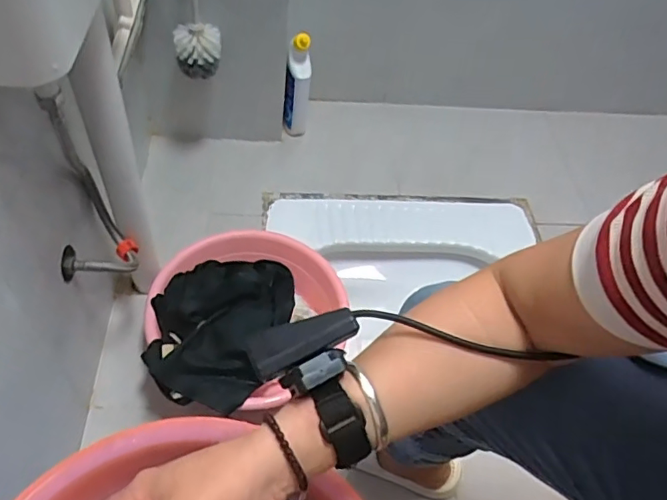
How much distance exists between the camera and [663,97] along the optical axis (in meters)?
1.349

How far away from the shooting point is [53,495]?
0.420 metres

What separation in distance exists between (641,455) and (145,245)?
688 millimetres

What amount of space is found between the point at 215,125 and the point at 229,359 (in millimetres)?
579

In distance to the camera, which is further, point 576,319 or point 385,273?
point 385,273

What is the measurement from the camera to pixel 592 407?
0.407 metres

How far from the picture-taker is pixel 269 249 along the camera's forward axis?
88.2 centimetres

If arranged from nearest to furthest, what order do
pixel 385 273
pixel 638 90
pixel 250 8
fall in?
pixel 250 8
pixel 385 273
pixel 638 90

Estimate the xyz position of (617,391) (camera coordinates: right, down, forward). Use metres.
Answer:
(0.202, 0.101, 0.400)

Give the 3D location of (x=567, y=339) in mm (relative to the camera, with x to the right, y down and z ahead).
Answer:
(140, 54, 335)

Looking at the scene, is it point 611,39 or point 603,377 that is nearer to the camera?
point 603,377

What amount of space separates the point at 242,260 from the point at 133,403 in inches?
10.91

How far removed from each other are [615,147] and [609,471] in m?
1.206

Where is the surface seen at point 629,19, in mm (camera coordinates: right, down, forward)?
(585, -460, 1115)

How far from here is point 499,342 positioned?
1.143 ft

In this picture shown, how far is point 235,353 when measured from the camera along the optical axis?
71.8 centimetres

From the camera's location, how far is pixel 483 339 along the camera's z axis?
1.141 ft

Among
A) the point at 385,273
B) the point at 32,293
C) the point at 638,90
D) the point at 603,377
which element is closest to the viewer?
the point at 603,377

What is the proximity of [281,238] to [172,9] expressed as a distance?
43.8cm

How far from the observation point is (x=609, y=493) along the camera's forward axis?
41.8 cm

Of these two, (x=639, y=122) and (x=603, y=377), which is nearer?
(x=603, y=377)

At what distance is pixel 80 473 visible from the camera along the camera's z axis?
1.423 feet

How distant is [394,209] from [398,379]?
0.757m
